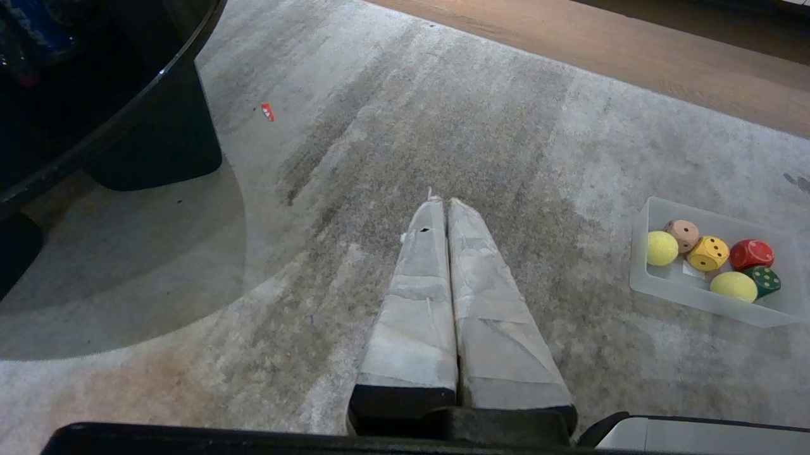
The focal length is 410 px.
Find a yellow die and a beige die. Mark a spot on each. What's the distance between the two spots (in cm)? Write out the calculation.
Yellow die: pixel (708, 253), depth ≈ 73.2 cm
Beige die: pixel (683, 234), depth ≈ 75.0 cm
Gap across the image ≈ 4.8 cm
Depth gap = 75.0 − 73.2 = 1.8 cm
Distance = √(gap across the image² + depth gap²) = √(4.8² + 1.8²) = 5.1 cm
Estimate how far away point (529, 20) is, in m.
1.179
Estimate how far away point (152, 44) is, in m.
0.429
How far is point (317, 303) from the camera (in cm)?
72.9
